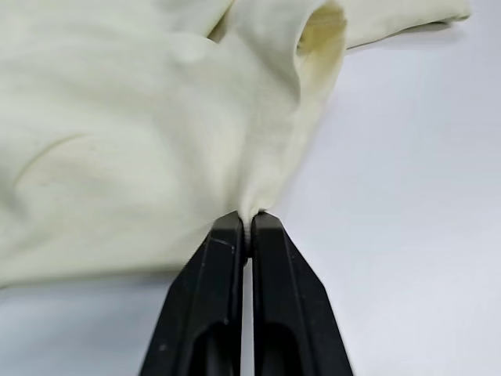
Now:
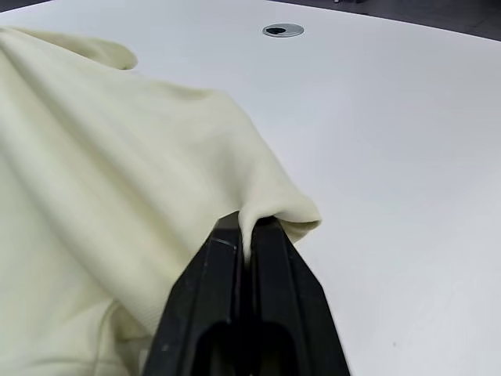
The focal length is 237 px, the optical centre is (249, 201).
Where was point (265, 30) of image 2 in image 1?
out of view
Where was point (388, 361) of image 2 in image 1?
[447, 210]
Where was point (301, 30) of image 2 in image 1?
out of view
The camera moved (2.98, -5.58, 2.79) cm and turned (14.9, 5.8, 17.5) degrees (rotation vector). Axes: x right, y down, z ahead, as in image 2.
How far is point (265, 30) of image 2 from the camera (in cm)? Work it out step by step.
In image 1: out of view, so can't triangulate
Estimated depth ~ 35.0 cm
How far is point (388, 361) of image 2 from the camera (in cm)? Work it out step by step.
In image 1: (447, 210)
Lens distortion: small
Without the rotation = (447, 210) rotated by (-14.9, -5.8, -17.5) degrees = (414, 216)
Parallax in y = 216 - 361 = -145 px
Pixels from centre = 216 - 201 = 15 px
Depth = (focal length * move down - pixels from centre * move ahead) / parallax = (237 * (-5.58) - 15 * 2.79) / (-145) = (-1322.46 - 41.85) / (-145) = -1364.31 / (-145) = 9.4 cm
